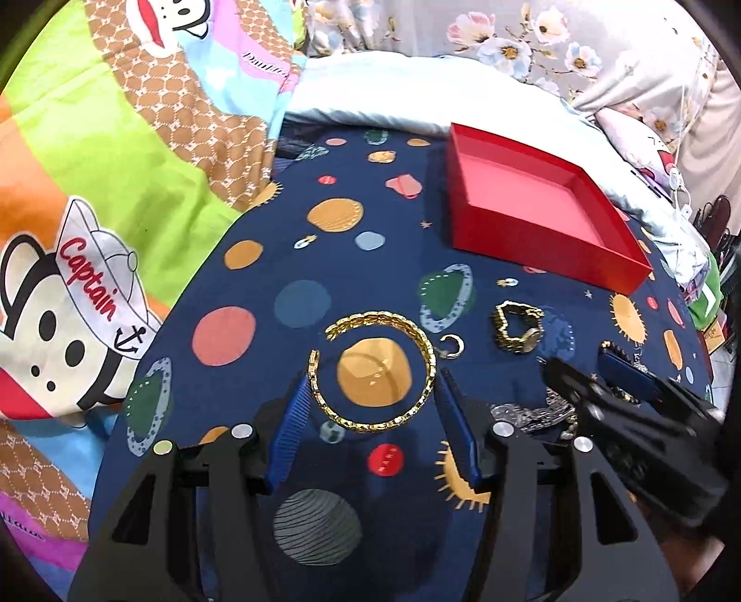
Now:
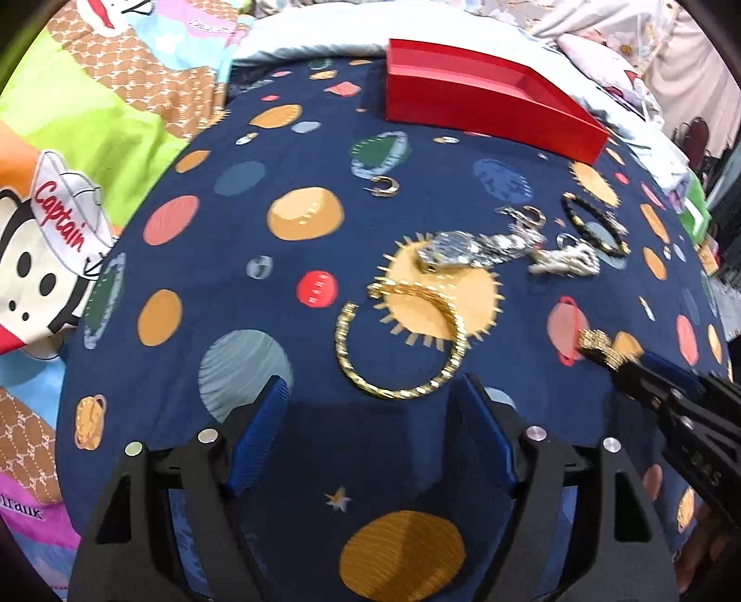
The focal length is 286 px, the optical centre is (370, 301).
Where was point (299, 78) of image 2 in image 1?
[357, 155]
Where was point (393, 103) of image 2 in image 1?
[461, 229]
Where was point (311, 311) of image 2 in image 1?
[381, 479]
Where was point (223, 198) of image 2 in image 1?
[284, 327]
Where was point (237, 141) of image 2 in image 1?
[295, 244]
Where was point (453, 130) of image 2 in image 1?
[513, 265]
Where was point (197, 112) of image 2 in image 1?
[245, 173]
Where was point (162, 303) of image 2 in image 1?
hidden
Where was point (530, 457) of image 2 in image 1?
on the gripper
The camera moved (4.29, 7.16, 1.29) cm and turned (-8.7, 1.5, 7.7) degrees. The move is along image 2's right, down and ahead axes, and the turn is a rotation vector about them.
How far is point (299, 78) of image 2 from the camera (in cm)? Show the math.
In image 1: (357, 155)
Lens distortion: too large to triangulate
Depth ≈ 30.1 cm
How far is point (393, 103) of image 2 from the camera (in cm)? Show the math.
In image 1: (461, 229)
Lens distortion: too large to triangulate
Depth ≈ 20.5 cm
